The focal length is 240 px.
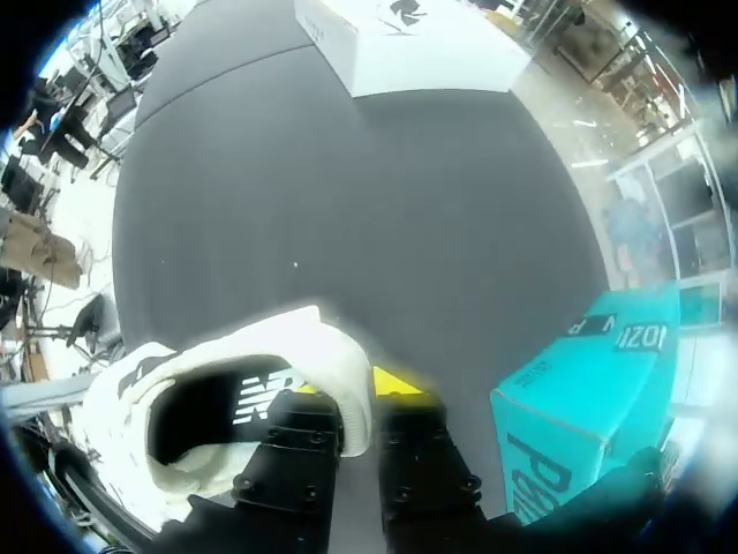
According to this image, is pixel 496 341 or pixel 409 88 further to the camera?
pixel 409 88

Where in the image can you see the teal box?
(588,394)

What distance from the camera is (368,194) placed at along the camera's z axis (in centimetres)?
23.2

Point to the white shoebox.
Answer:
(404, 47)

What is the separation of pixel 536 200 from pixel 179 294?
0.445m

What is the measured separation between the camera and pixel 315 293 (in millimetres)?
218

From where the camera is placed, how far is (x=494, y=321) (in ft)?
0.740

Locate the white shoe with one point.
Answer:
[329,359]

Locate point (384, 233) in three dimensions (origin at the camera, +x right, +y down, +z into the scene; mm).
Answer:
(22, -44, 228)

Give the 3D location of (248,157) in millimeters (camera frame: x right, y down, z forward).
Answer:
(-128, -139, 230)

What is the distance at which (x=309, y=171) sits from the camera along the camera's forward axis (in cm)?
23.2

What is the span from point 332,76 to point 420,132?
15.6 cm

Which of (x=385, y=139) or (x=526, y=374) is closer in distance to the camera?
(x=526, y=374)

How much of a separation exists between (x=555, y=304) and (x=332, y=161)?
31.5 centimetres

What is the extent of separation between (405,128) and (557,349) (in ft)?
1.039

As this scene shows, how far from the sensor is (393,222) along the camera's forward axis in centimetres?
23.0

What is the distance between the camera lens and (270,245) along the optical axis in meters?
0.220

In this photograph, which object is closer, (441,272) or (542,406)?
(542,406)

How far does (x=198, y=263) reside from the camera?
21.3 centimetres

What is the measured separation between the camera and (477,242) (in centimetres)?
23.4
